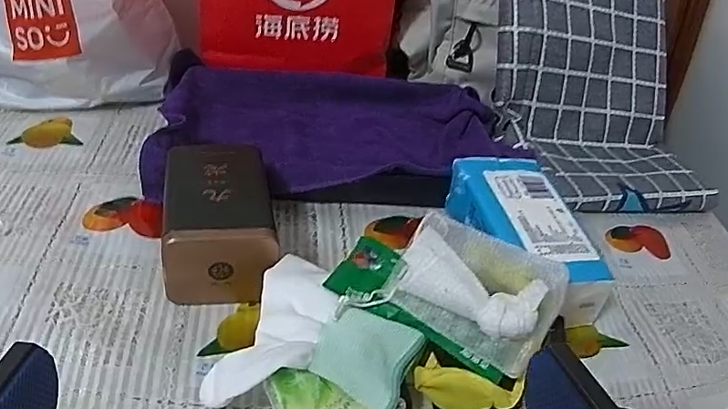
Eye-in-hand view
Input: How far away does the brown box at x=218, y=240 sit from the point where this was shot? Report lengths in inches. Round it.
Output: ~15 inches
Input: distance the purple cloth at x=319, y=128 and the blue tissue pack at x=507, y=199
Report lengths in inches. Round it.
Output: ~10 inches
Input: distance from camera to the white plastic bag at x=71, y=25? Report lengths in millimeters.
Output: ~534 millimeters
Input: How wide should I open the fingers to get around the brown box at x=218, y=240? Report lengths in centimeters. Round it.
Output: ~8 centimeters
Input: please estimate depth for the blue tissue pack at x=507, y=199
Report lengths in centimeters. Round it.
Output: ~44 centimeters
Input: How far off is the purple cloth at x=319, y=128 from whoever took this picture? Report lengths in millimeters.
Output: ~614 millimeters
